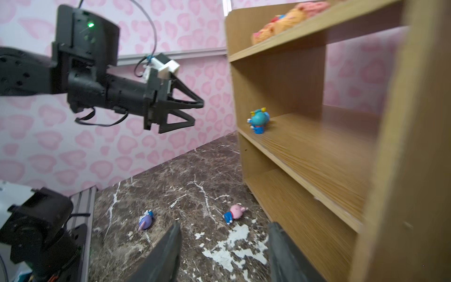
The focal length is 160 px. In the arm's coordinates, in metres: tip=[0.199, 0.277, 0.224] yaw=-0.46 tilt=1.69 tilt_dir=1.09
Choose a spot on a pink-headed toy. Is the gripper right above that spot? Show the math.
Pink-headed toy: pixel (237, 209)
Spot straight below the gripper: below the picture
Error right in the picture ≈ 0.000 m
Error up in the picture ≈ 0.218 m
Picture right, in the arm's axes = (cos(yaw), sin(yaw)) = (cos(-0.46), sin(-0.46)) = (0.896, -0.444)
Picture up, in the arm's axes = (-sin(yaw), cos(yaw)) = (0.444, 0.896)
Move = error right * picture right + error up * picture up = 0.000 * (0.896, -0.444) + 0.218 * (0.444, 0.896) = (0.097, 0.195) m
New position = tip + move = (0.199, 0.277) + (0.097, 0.195) = (0.296, 0.472) m
Distance to move = sqrt(0.097^2 + 0.195^2) = 0.218 m
Lined up (within 0.02 m)? 0.218 >= 0.02, so no
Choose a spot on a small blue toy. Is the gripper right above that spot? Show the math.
Small blue toy: pixel (259, 119)
Spot straight below the gripper: below the picture
Error right in the picture ≈ 0.073 m
Error up in the picture ≈ 0.266 m
Picture right, in the arm's axes = (cos(yaw), sin(yaw)) = (cos(-0.46), sin(-0.46)) = (0.896, -0.444)
Picture up, in the arm's axes = (-sin(yaw), cos(yaw)) = (0.444, 0.896)
Move = error right * picture right + error up * picture up = 0.073 * (0.896, -0.444) + 0.266 * (0.444, 0.896) = (0.184, 0.206) m
New position = tip + move = (0.199, 0.277) + (0.184, 0.206) = (0.383, 0.483) m
Distance to move = sqrt(0.184^2 + 0.206^2) = 0.276 m
Lined up (within 0.02 m)? 0.276 >= 0.02, so no
